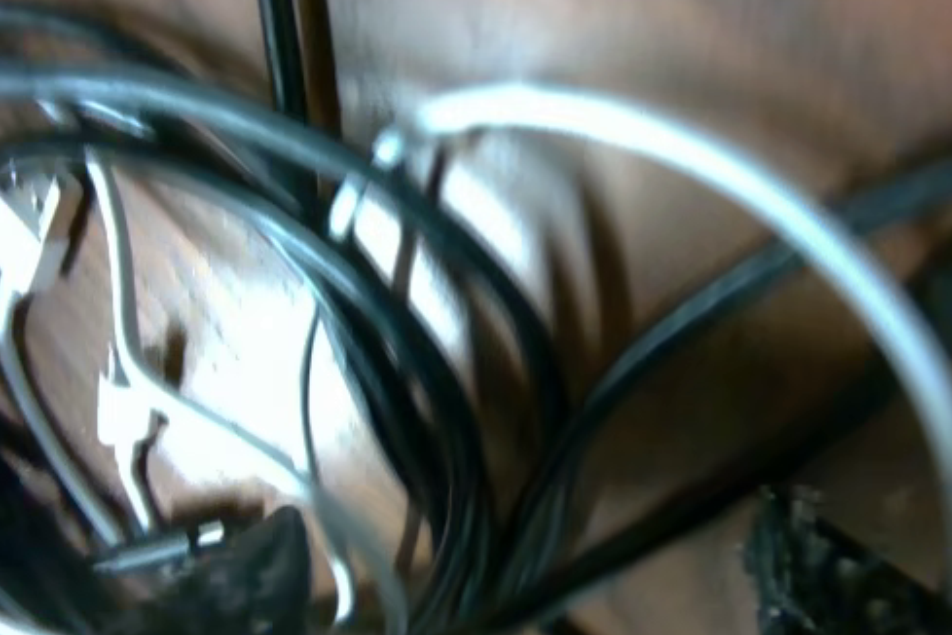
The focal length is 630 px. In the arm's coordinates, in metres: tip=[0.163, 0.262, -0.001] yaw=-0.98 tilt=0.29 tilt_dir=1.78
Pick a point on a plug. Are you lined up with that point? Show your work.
Plug: pixel (30, 211)
Where the gripper would land: (533, 524)
Offset right in the picture ≈ -0.095 m
Offset up in the picture ≈ 0.048 m
Picture right, in the arm's axes = (cos(yaw), sin(yaw)) = (cos(-0.98), sin(-0.98)) = (0.557, -0.830)
Picture up, in the arm's axes = (-sin(yaw), cos(yaw)) = (0.830, 0.557)
Move = offset right × picture right + offset up × picture up = -0.095 × (0.557, -0.830) + 0.048 × (0.830, 0.557) = (-0.013, 0.106) m
Target = tip + move = (0.163, 0.262) + (-0.013, 0.106) = (0.150, 0.368) m
Distance to move = √((-0.013)² + 0.106²) = 0.107 m
Lined up (within 0.02 m)? 0.107 ≥ 0.02, so no
